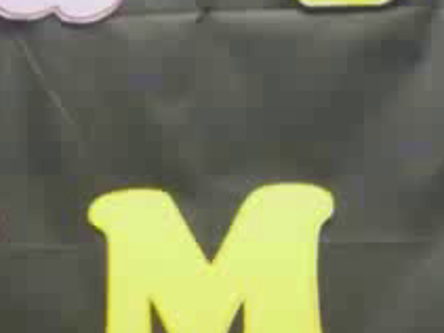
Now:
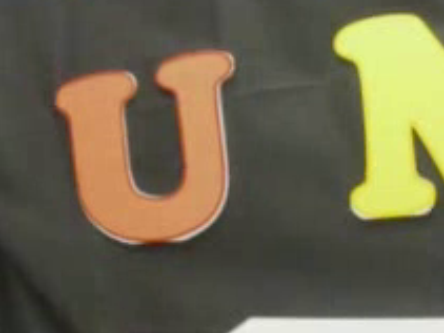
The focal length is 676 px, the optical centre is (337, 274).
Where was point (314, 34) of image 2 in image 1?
[73, 200]
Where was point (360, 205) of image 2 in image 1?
out of view
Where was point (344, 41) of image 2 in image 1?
[97, 210]
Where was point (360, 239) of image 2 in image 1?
out of view
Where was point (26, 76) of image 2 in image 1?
out of view
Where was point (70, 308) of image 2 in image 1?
out of view
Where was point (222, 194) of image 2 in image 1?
out of view
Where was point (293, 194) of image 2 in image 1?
out of view
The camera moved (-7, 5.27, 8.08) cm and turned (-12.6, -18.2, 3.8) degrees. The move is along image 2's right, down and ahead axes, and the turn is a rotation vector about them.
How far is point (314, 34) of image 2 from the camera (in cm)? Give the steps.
Match in image 1: (73, 200)
Lens distortion: too large to triangulate
Depth ≈ 88.7 cm
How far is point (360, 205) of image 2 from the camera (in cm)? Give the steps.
Match in image 1: out of view, so can't triangulate
Depth ≈ 92.3 cm
